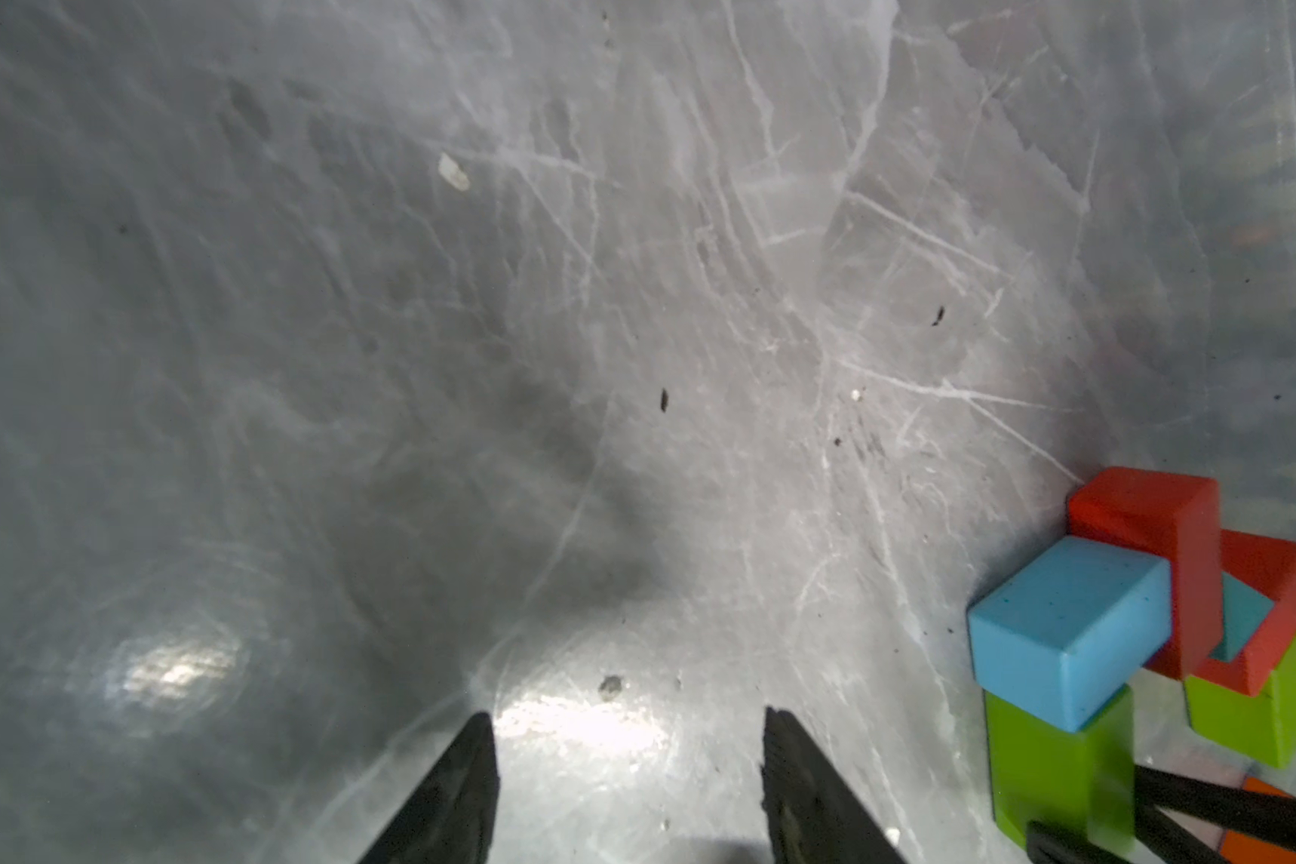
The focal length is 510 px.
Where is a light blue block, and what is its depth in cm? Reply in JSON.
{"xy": [1074, 622], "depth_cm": 14.9}
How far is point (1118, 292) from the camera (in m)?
0.18
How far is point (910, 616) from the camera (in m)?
0.15
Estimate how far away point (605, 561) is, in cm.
11.2
